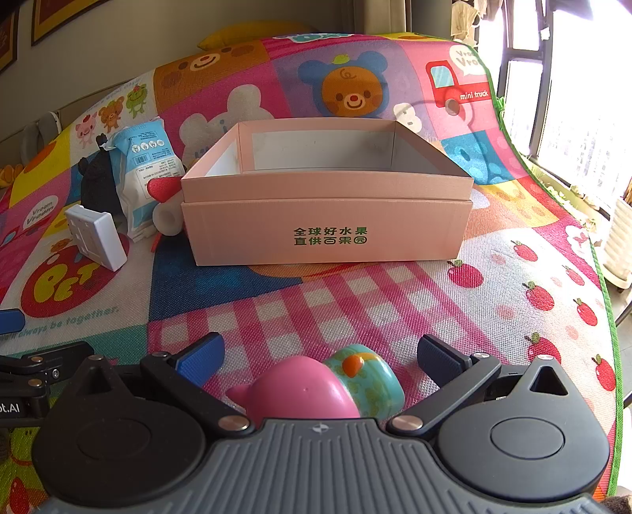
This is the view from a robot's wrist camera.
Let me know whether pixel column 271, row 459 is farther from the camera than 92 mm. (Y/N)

N

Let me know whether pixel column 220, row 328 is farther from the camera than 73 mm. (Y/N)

Y

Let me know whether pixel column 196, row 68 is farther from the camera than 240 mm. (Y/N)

Y

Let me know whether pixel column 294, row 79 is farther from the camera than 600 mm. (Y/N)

N

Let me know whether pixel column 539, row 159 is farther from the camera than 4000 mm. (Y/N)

N

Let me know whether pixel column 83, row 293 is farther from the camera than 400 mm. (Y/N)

N

